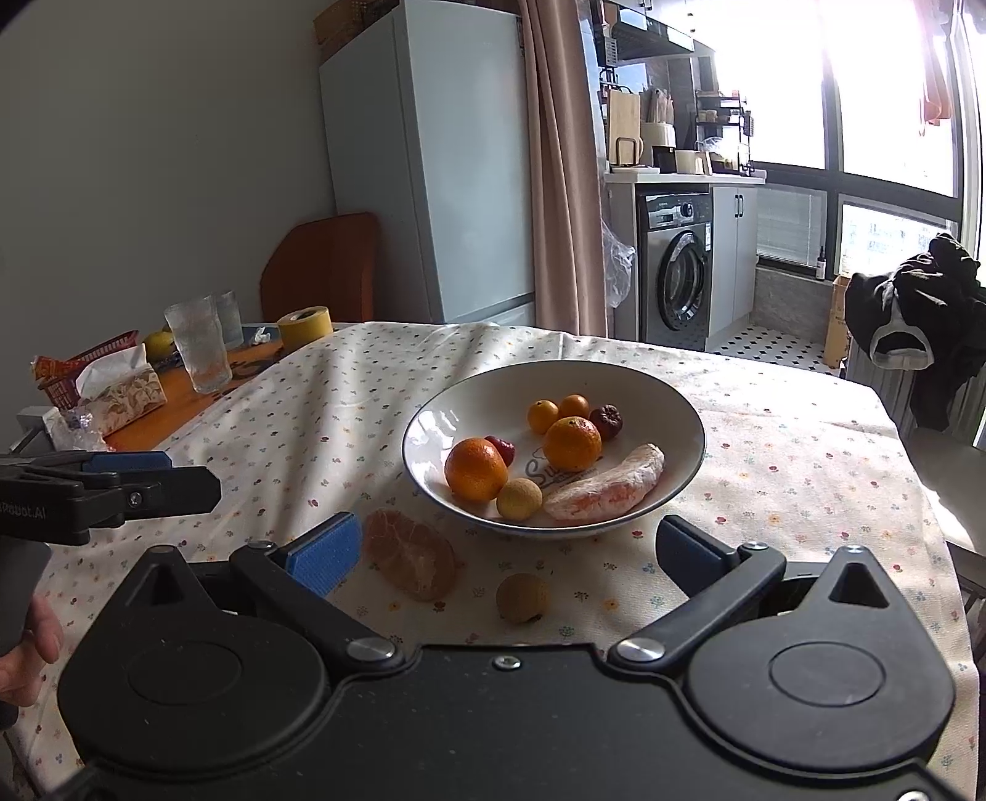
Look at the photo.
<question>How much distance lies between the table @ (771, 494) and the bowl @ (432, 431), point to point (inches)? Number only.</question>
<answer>9.8</answer>
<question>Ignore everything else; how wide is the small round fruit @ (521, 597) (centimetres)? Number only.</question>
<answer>2.7</answer>
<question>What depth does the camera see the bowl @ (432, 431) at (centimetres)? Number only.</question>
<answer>33.9</answer>
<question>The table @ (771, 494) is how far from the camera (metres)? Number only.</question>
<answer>0.274</answer>
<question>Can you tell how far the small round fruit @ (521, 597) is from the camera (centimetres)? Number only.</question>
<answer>21.6</answer>
